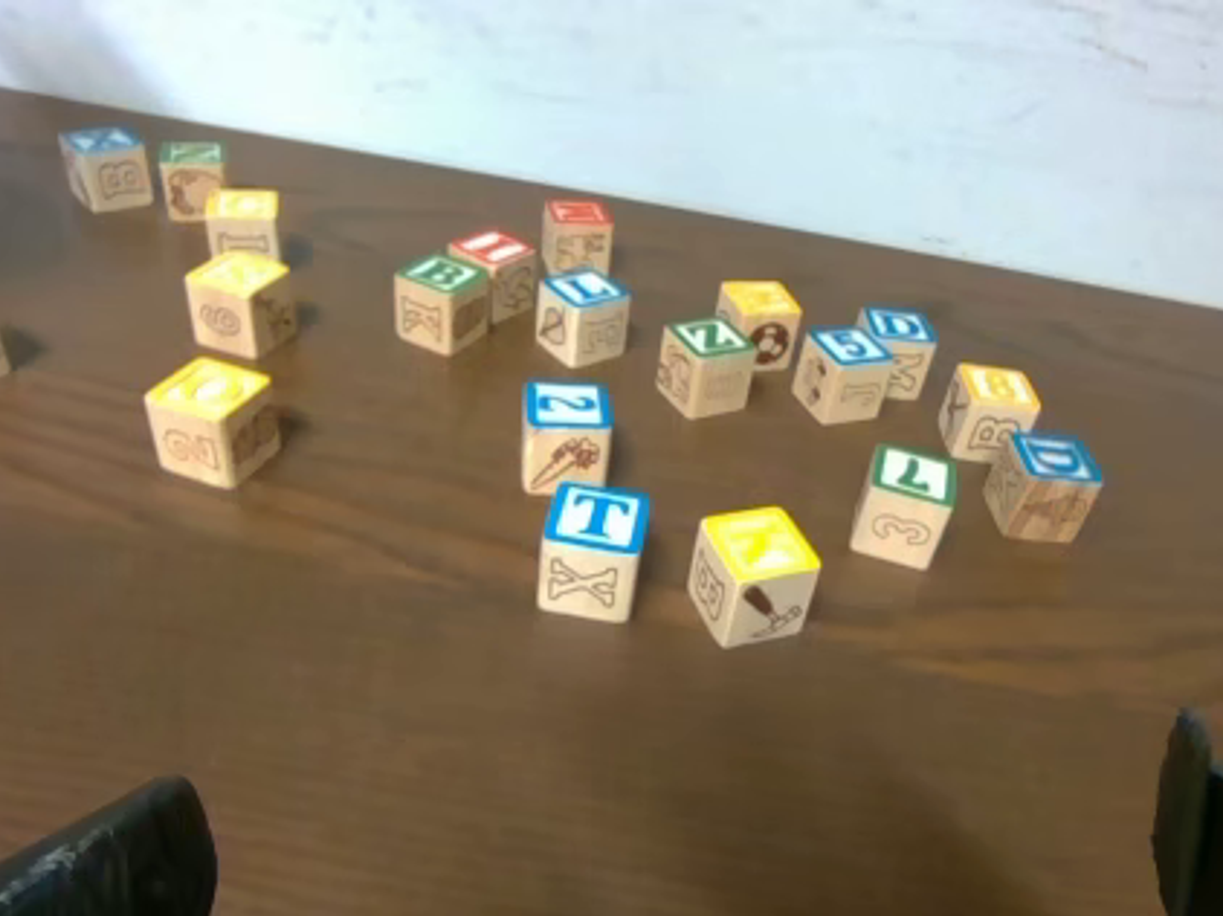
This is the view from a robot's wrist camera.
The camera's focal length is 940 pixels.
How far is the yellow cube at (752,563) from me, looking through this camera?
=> 28.4 centimetres.
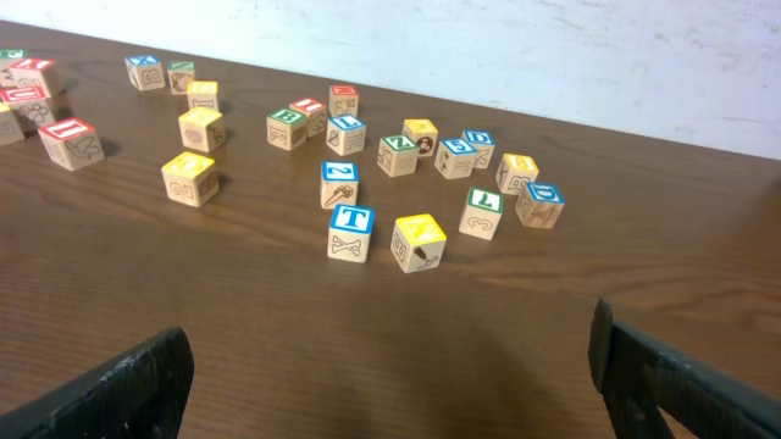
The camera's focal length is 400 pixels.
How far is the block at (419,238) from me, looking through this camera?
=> 28.4 centimetres.
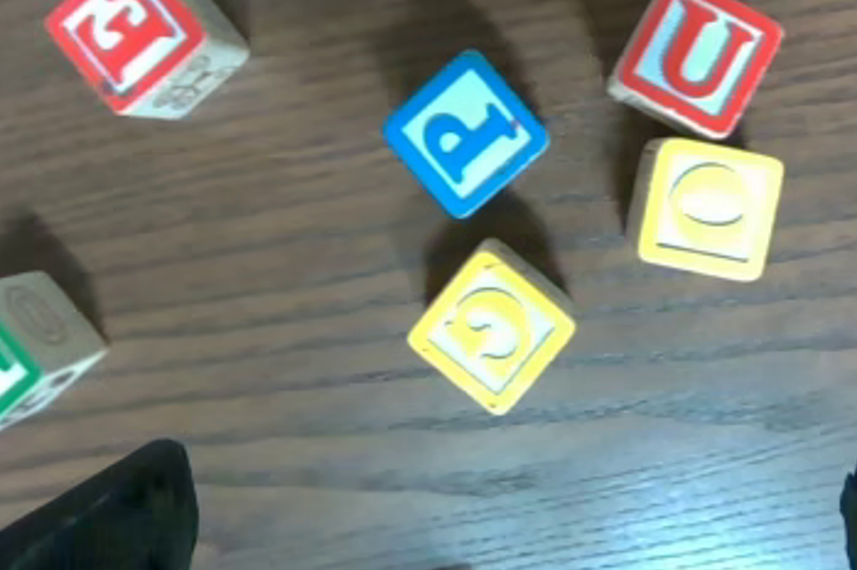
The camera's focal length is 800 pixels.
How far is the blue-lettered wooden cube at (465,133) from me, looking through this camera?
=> 18.9 centimetres.
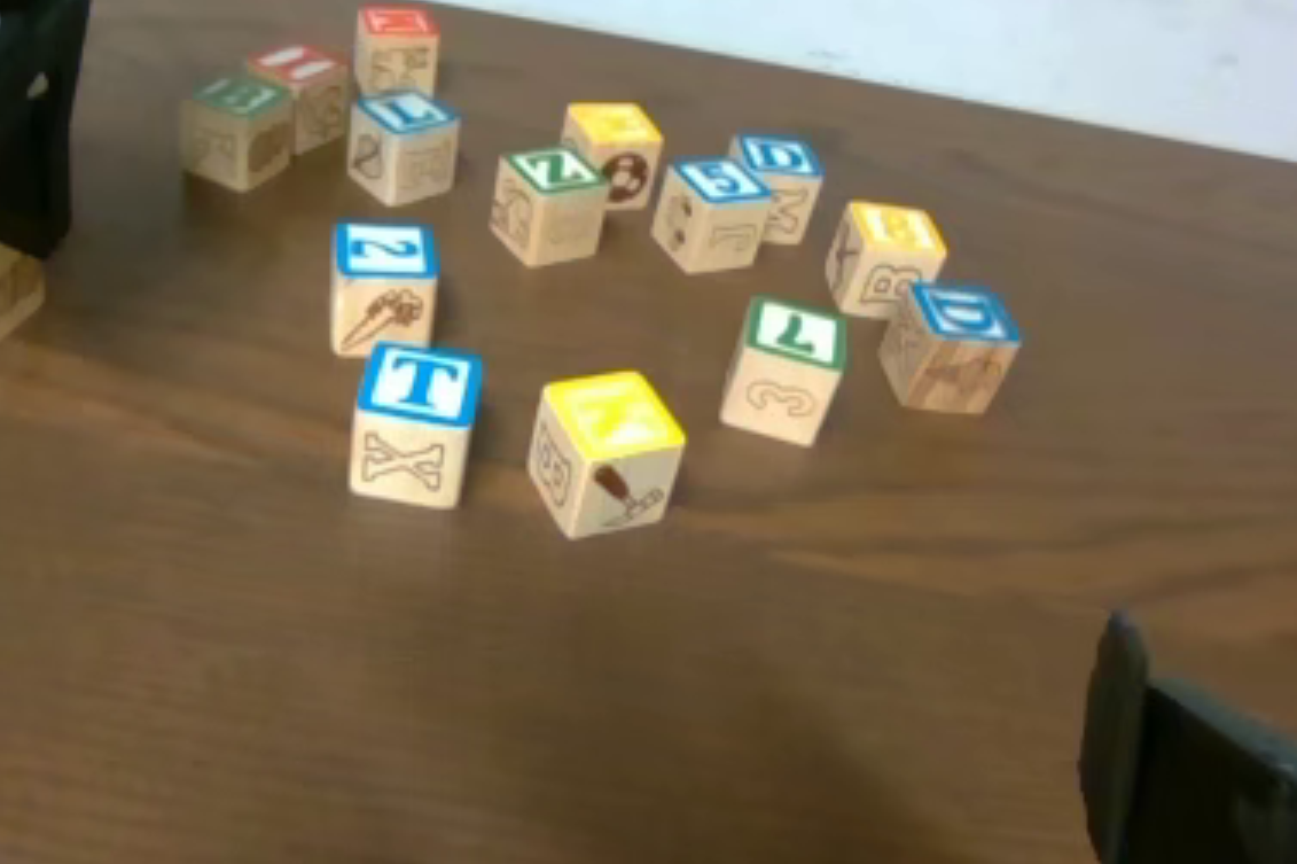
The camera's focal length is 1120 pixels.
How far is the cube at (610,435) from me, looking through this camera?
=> 28.4 centimetres.
